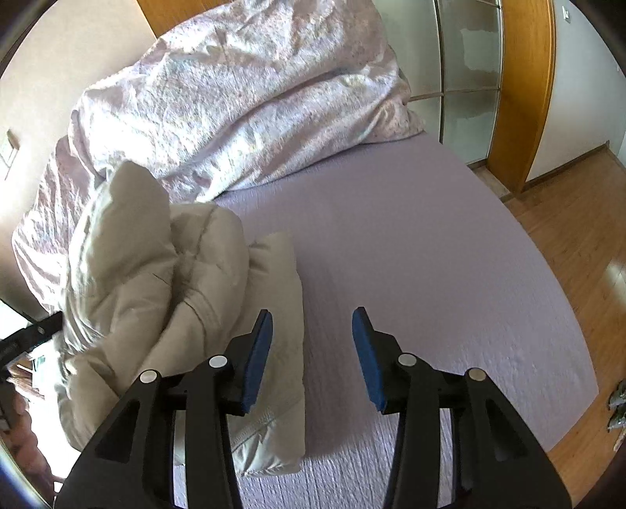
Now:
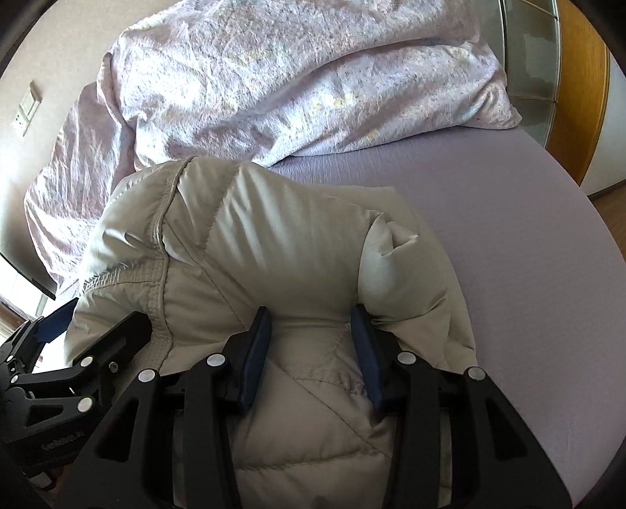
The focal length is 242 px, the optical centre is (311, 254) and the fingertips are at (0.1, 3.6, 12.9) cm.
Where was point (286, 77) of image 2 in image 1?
[209, 135]
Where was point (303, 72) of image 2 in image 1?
[222, 129]
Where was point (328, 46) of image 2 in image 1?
[238, 105]
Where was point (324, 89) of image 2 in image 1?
[240, 137]
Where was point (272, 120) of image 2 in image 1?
[207, 165]
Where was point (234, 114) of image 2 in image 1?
[177, 166]
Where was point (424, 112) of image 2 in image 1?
[321, 142]
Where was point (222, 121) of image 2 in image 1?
[169, 172]
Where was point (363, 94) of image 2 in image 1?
[268, 138]
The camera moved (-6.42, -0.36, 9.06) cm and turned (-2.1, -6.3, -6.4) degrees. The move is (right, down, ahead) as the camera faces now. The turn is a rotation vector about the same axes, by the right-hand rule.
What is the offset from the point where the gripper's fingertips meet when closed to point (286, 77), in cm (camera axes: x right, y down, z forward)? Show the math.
Same point in image 1: (209, 135)
Lens distortion: too large to triangulate
Depth ≈ 20.6 cm
Right of the camera ≈ -2.7 cm
Down from the camera ≈ -18.8 cm
From the fingertips = (right, down, depth) - fingertips = (-2.7, -18.8, 20.6) - (0.1, 3.6, 12.9) = (-2.8, -22.4, 7.7) cm
Between the fingers? no
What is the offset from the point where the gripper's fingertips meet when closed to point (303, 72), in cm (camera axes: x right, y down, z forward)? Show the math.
Same point in image 1: (222, 129)
Lens distortion: too large to triangulate
Depth ≈ 20.5 cm
Right of the camera ≈ -0.9 cm
Down from the camera ≈ -19.5 cm
From the fingertips = (right, down, depth) - fingertips = (-0.9, -19.5, 20.5) - (0.1, 3.6, 12.9) = (-1.0, -23.1, 7.6) cm
Between the fingers? no
